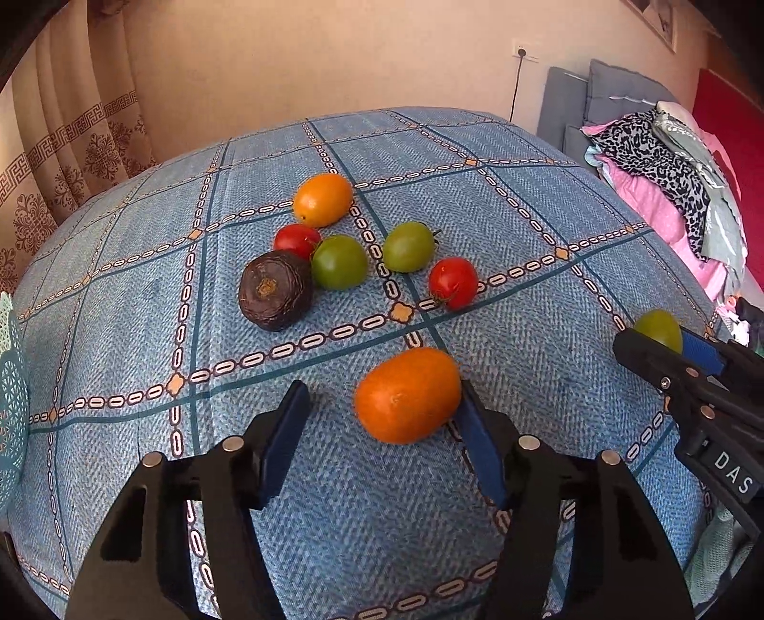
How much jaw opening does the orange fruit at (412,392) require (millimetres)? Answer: 39 mm
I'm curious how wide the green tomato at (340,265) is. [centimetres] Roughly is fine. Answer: 3 cm
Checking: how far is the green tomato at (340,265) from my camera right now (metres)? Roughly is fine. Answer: 0.15 m
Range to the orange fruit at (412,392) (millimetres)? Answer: 93 mm
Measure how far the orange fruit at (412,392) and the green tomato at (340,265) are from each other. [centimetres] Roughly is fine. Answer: 8 cm
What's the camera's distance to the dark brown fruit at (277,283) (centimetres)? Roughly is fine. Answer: 14 cm
